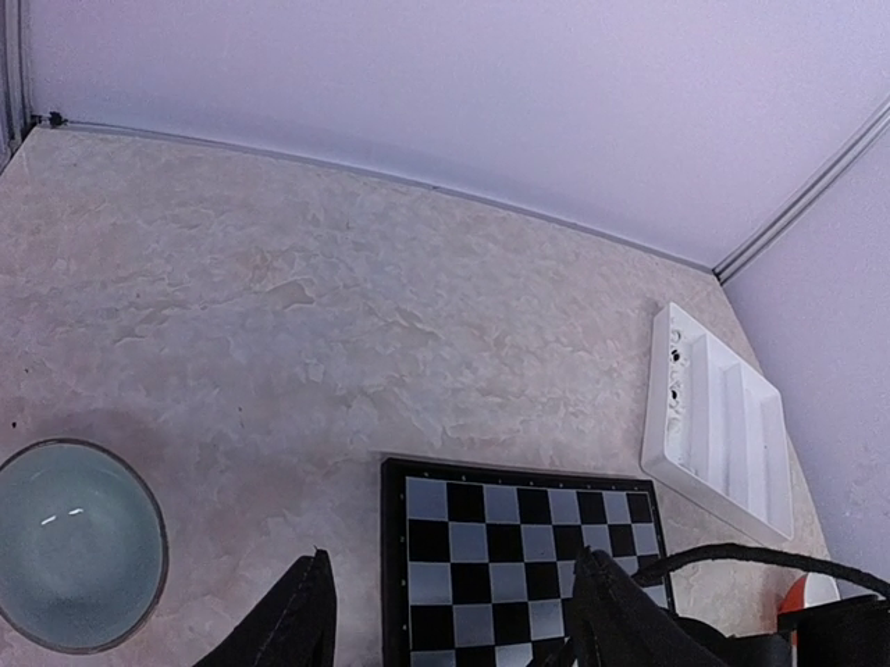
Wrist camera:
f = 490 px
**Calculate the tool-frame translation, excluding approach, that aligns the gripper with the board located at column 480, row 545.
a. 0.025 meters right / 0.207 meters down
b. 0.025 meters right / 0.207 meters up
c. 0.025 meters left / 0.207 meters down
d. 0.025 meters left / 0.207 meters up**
a

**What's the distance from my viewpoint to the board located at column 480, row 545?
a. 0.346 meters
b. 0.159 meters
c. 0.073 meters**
a

